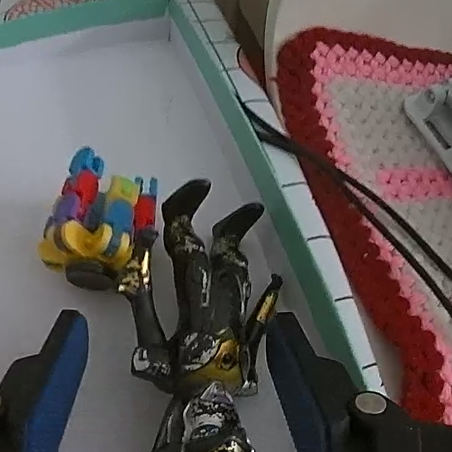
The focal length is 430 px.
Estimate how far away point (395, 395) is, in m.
0.140
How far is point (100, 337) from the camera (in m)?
0.147
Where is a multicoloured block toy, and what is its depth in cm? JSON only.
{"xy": [93, 227], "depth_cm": 13.6}
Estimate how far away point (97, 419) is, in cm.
13.0
